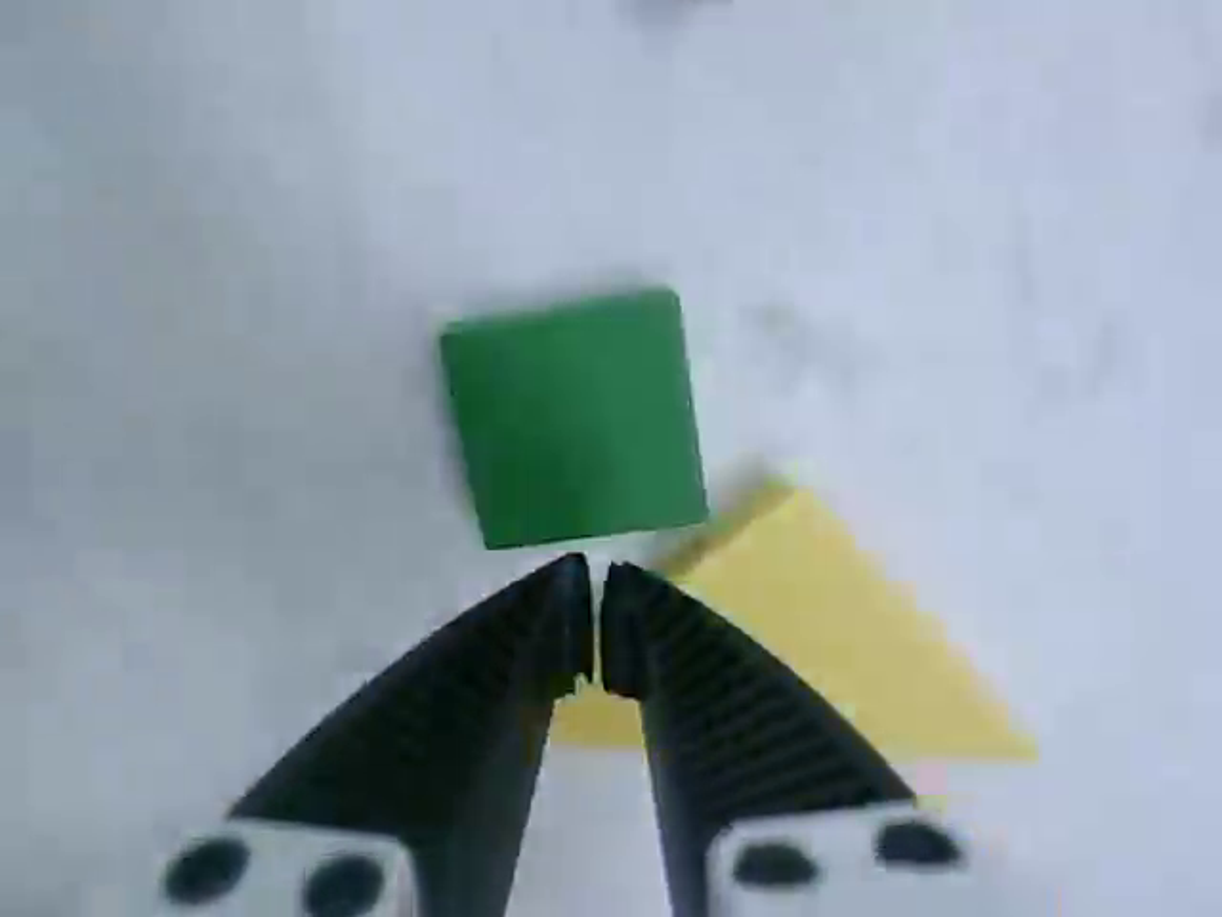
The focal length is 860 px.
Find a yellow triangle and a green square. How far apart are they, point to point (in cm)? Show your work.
Yellow triangle: at (783, 568), depth ≈ 14.4 cm
Green square: at (569, 396), depth ≈ 13.3 cm
Offset in the image plane ≈ 4.5 cm
Depth offset = 14.4 - 13.3 = 1.1 cm
Straight-line distance = sqrt(offset in the image plane^2 + depth offset^2) = sqrt(4.5^2 + 1.1^2) = 4.6 cm
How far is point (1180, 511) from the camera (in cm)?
14.3
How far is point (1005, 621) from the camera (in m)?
0.150
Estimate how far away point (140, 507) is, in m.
0.142
